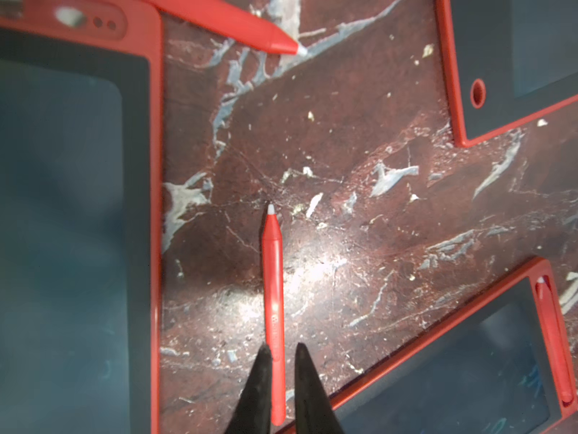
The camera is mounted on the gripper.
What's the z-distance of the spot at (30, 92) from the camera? Roughly 0.077 m.
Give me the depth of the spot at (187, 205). Roughly 0.100 m.
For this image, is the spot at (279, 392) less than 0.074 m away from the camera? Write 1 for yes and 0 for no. 0
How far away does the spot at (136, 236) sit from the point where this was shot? Roughly 0.095 m.
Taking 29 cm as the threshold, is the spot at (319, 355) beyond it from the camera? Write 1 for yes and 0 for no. 0
